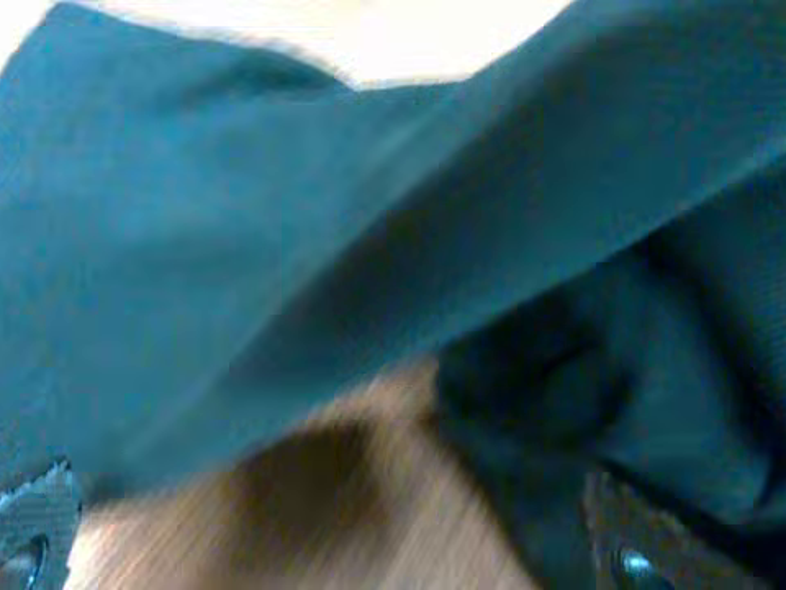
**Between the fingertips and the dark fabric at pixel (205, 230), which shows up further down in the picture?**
In the picture, the fingertips appear further down.

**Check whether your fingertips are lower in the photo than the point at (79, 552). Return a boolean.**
False.

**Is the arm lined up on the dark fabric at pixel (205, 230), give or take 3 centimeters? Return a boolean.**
false

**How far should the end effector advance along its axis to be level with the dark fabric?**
Estimated 10.8 centimeters.

